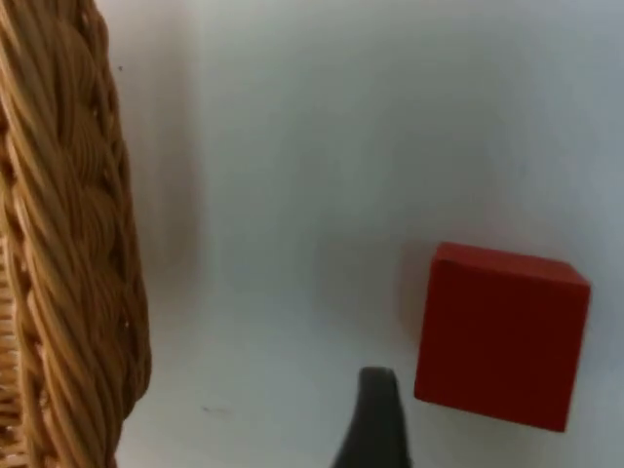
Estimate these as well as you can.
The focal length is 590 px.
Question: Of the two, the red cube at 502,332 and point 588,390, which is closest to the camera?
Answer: The red cube at 502,332

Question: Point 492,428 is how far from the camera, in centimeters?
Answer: About 24.5cm

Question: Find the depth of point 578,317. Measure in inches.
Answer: About 7.4in

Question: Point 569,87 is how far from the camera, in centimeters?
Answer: About 22.5cm

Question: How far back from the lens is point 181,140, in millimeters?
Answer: About 269mm

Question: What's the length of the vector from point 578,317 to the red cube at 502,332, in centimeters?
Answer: About 2.3cm

